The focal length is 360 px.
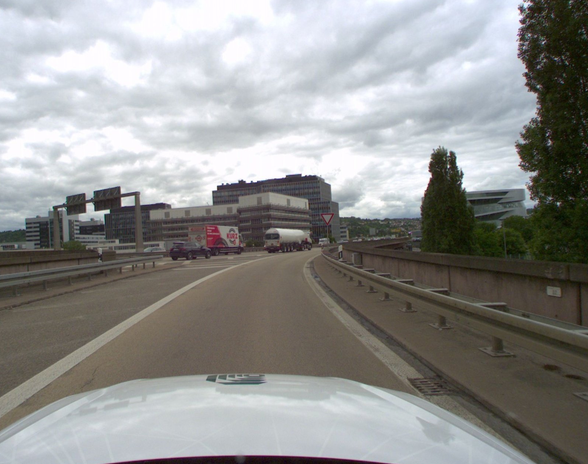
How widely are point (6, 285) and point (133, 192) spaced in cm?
3015

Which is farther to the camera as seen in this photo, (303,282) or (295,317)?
(303,282)

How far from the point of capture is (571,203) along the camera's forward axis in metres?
18.0

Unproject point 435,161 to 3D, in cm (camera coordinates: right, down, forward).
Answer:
(1958, -1003, 5686)

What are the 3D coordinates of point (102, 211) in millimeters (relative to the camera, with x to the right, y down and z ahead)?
(-22469, -2425, 38592)

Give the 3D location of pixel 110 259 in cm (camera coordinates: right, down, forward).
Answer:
(-887, 129, 1586)

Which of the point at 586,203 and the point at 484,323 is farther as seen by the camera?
the point at 586,203

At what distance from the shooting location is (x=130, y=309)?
25.2ft

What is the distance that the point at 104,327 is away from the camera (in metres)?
5.99

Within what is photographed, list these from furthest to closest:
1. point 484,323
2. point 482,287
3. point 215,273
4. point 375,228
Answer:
point 375,228 → point 215,273 → point 482,287 → point 484,323

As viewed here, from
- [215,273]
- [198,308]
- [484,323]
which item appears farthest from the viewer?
[215,273]

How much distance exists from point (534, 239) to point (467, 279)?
54.0ft

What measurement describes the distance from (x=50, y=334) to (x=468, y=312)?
20.6ft

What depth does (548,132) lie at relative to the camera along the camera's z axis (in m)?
18.4

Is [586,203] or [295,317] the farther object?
[586,203]

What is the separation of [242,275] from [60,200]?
36.3 meters

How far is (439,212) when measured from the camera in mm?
57102

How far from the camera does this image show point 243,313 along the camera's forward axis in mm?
7502

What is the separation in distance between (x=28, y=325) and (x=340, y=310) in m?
6.38

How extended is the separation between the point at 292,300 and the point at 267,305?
0.95 m

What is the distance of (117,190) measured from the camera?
123 feet

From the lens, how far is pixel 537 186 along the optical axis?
62.5 ft

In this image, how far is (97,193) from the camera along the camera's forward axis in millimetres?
38906
